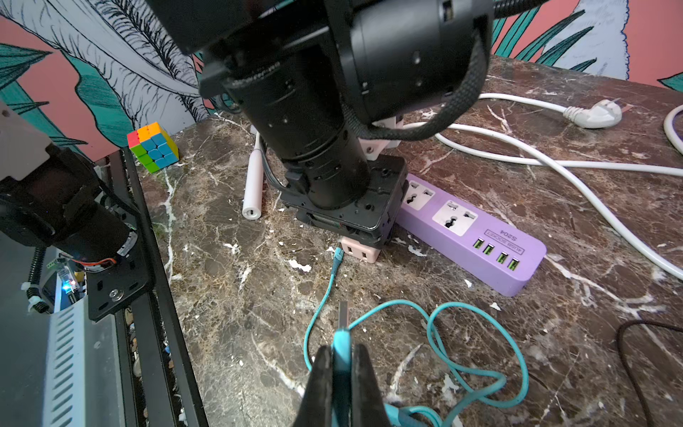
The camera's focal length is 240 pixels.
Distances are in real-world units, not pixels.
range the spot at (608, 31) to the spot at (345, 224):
23 in
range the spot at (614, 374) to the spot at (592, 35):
20 in
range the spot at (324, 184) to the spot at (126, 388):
11 in
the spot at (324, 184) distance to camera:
7 in
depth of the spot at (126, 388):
9 in
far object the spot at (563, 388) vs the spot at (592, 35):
the spot at (592, 35)
